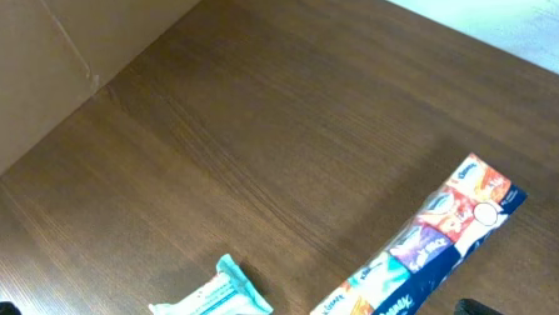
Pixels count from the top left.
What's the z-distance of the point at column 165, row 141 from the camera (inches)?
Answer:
Looks like 23.1 inches.
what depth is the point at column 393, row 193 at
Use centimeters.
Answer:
I'd estimate 52.8 centimeters.
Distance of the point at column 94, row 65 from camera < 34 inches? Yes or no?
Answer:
Yes
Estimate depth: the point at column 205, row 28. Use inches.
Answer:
About 27.5 inches.
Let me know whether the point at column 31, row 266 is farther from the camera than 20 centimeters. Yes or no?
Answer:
Yes
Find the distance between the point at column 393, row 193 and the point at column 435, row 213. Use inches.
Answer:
Just about 3.3 inches.
